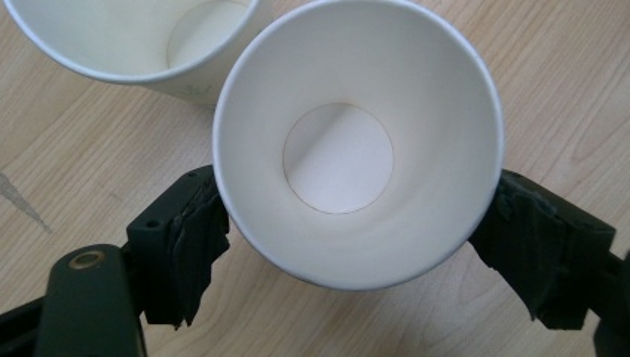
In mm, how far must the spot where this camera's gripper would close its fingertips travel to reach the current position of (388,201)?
20

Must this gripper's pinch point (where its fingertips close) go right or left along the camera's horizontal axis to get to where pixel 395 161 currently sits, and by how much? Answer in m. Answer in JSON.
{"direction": "right", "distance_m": 0.024}

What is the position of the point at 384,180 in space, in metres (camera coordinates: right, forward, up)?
(0.030, 0.139, -0.001)

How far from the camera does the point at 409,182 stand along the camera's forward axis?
10.9 cm

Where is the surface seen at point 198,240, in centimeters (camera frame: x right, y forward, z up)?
(-2.7, 7.4, -1.4)

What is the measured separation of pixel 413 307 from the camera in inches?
6.17

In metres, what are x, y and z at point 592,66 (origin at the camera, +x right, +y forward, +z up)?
(0.136, 0.157, 0.055)

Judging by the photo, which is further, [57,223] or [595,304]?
[57,223]

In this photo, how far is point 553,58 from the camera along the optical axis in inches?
6.18

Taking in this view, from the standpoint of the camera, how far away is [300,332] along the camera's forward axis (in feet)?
0.517

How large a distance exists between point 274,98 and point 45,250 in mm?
152

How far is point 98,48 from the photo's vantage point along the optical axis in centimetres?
10.3

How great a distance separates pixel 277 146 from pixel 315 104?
2.5 centimetres

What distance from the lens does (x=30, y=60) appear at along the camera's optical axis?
0.162 metres

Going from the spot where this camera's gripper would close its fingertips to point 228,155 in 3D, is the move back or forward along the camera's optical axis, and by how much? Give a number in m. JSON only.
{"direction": "back", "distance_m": 0.034}

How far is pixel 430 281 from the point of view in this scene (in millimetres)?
157

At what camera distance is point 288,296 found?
158 mm

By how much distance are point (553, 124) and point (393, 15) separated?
0.129 m

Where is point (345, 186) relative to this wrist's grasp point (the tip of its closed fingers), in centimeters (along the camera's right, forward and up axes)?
(0.4, 3.3, -0.2)

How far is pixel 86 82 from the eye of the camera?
0.161 meters

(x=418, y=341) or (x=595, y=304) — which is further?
(x=418, y=341)

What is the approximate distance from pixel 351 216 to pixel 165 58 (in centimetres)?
12.0

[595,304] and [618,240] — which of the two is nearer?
[595,304]

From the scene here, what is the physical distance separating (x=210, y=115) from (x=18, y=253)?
11.9 centimetres

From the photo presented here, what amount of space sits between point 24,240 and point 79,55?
0.128 meters
